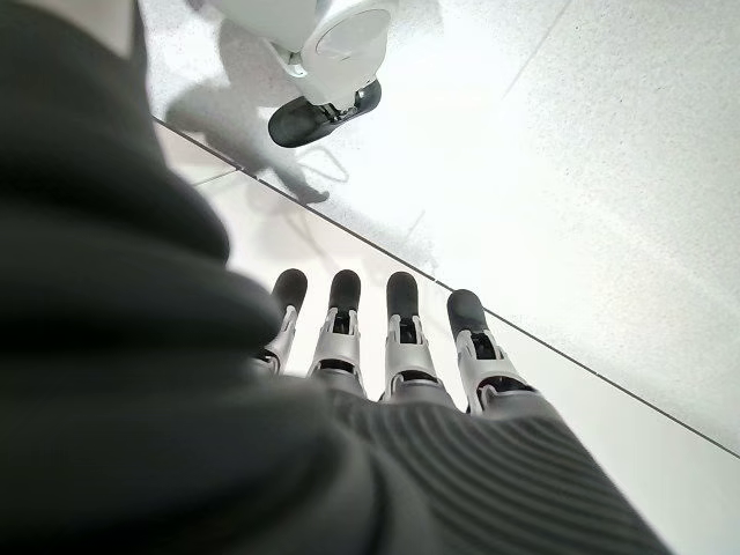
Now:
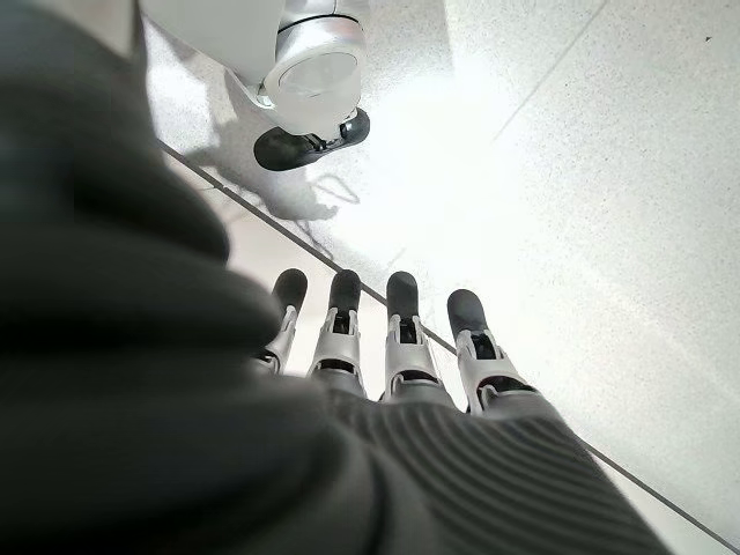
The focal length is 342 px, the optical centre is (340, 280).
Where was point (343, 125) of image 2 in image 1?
[357, 92]
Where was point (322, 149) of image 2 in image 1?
[336, 120]
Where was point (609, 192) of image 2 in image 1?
[626, 134]
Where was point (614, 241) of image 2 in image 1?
[632, 183]
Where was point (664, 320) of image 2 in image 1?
[684, 257]
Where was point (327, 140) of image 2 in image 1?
[342, 110]
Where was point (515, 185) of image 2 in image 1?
[530, 136]
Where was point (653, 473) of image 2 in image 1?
[678, 405]
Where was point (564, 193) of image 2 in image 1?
[581, 139]
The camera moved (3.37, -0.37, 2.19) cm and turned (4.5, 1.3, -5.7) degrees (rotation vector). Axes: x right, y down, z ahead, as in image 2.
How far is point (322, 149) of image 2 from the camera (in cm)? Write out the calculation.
In image 1: (336, 120)
Lens distortion: small
With the camera's turn undone = (336, 120) rotated by (-4.5, -1.3, 5.7) degrees = (343, 152)
Shift in x = 343 - 322 = 21 px
Pixels from centre = 343 - 340 = 3 px
Depth = (focal length * move right - pixels from centre * move ahead) / shift = (342 * 3.37 - 3 * 2.19) / 21 = (1152.54 - 6.57) / 21 = 1145.97 / 21 = 54.6 cm
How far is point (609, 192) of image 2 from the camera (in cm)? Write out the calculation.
In image 1: (626, 134)
Lens distortion: small
With the camera's turn undone = (626, 134) rotated by (-4.5, -1.3, 5.7) degrees = (617, 194)
Shift in x = 617 - 609 = 8 px, too small to triangulate
Depth by eye: about 57.9 cm
